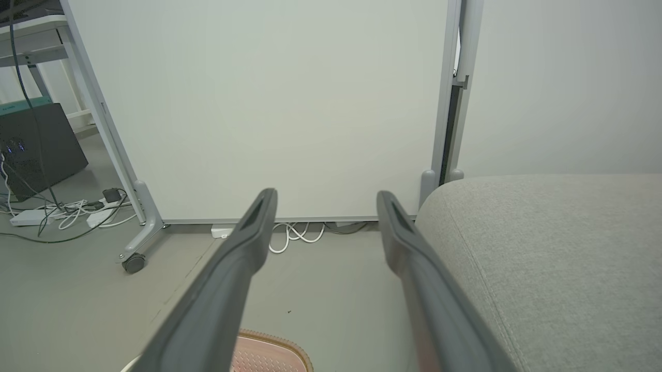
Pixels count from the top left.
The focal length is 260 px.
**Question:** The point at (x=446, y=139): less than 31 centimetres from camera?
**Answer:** no

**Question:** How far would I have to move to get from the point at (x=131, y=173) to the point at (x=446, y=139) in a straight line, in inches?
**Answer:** 40.1

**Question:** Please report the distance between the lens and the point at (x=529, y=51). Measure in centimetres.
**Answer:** 57.6

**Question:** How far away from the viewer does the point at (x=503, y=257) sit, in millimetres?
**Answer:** 288

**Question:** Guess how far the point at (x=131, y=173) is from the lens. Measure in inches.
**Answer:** 33.3

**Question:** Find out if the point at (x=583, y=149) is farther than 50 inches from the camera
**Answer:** no

